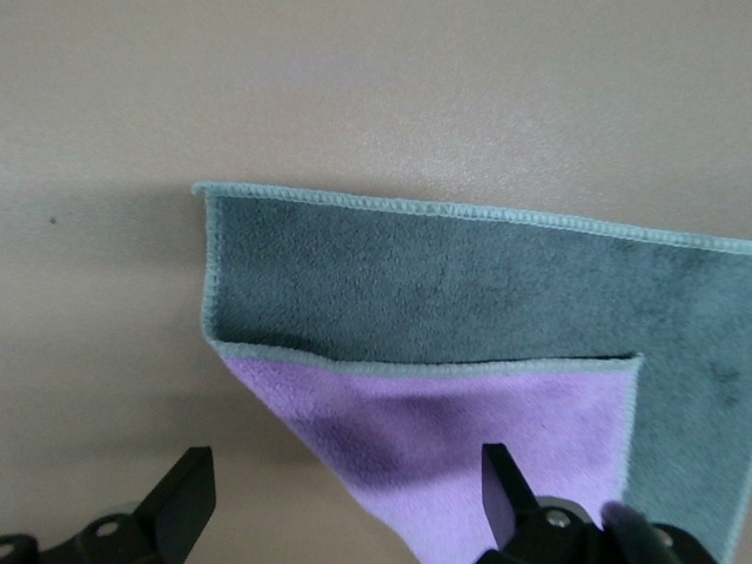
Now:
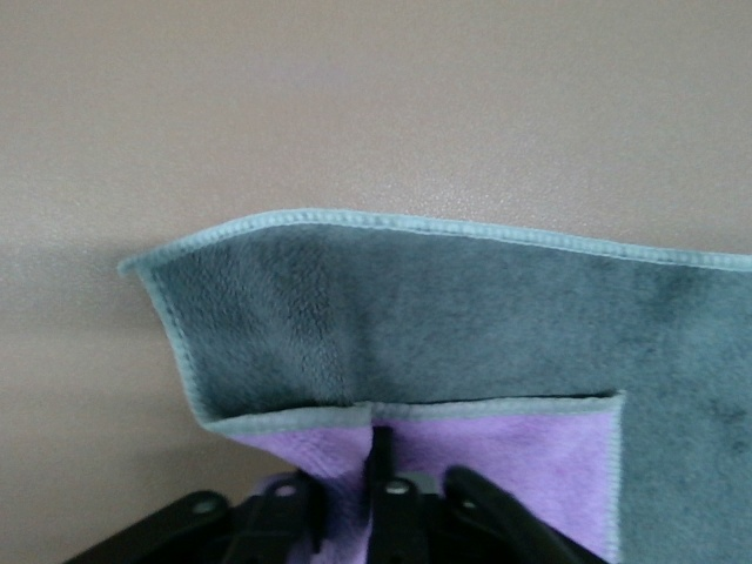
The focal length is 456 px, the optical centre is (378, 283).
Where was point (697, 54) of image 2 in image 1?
[686, 42]
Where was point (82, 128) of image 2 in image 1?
[125, 116]
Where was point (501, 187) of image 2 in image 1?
[499, 168]
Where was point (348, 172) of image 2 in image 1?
[362, 155]
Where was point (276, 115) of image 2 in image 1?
[298, 103]
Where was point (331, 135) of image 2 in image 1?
[347, 121]
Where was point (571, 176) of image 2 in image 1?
[563, 158]
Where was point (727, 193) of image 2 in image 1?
[705, 173]
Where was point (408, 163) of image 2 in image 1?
[416, 147]
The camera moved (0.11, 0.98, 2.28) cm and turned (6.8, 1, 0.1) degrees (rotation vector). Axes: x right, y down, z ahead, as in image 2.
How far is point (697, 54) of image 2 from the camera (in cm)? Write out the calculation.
Same point in image 1: (686, 42)
Lens distortion: small
With the camera's turn undone = (686, 42) rotated by (-6.8, -1, -0.1) degrees = (659, 109)
Shift in y = 109 - 54 = 55 px
Pixels from centre = 109 - 283 = -174 px
Depth = (focal length · move down - pixels from centre · move ahead) / shift = (456 · 0.98 - (-174) · 2.28) / 55 = (446.88 - (-396.72)) / 55 = 843.6 / 55 = 15.3 cm
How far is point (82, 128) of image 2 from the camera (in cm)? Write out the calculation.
Same point in image 1: (125, 116)
Lens distortion: small
With the camera's turn undone = (125, 116) rotated by (-6.8, -1, -0.1) degrees = (123, 174)
Shift in y = 174 - 128 = 46 px
Pixels from centre = 174 - 283 = -109 px
Depth = (focal length · move down - pixels from centre · move ahead) / shift = (456 · 0.98 - (-109) · 2.28) / 46 = (446.88 - (-248.52)) / 46 = 695.4 / 46 = 15.1 cm
